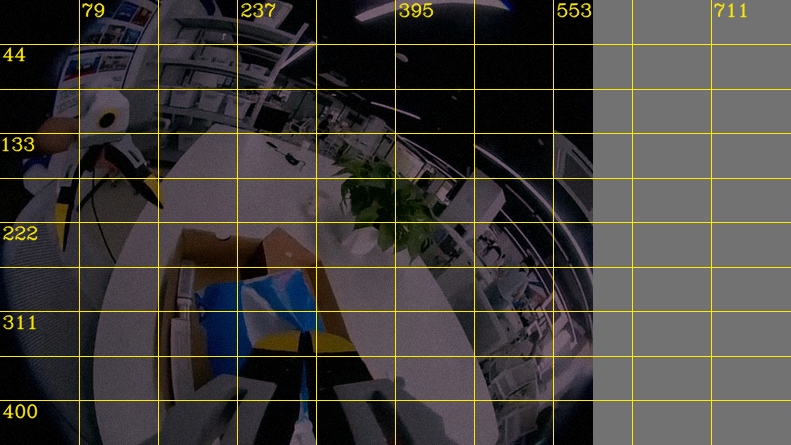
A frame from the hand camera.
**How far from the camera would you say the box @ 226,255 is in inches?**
14.0

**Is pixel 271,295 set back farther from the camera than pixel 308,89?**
no

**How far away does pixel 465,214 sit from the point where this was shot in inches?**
154.9

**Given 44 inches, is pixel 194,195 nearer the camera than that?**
yes

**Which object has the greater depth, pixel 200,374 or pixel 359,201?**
pixel 359,201

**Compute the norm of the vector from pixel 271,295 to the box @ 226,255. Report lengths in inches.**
10.1

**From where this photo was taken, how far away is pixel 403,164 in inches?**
231.2

